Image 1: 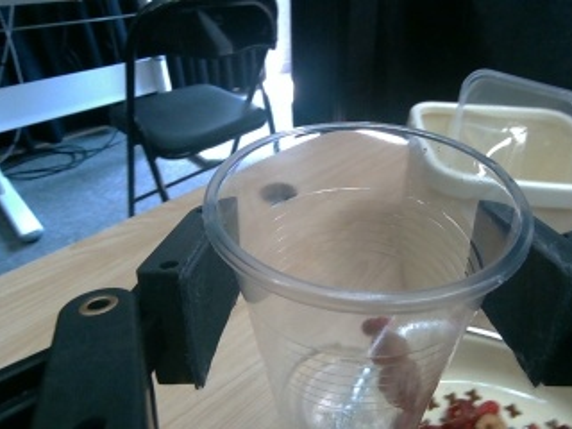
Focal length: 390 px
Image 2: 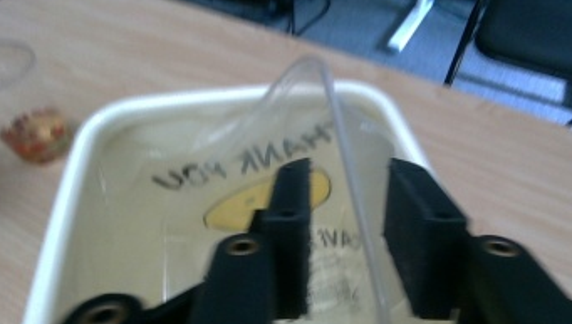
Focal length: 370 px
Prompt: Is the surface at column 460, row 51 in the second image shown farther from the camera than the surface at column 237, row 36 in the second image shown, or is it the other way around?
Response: surface at column 460, row 51 in the second image shown

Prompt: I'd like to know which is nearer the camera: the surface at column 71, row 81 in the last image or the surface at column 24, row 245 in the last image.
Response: surface at column 24, row 245 in the last image

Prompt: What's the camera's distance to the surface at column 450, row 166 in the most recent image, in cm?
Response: 34.7

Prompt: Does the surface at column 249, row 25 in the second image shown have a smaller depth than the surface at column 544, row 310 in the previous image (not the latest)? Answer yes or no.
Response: No

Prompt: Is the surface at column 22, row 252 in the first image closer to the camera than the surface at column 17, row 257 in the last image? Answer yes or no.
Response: No

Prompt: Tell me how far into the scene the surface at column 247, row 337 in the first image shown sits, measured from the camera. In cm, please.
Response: 33.8

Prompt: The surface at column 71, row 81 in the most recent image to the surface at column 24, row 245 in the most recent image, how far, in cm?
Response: 21.6

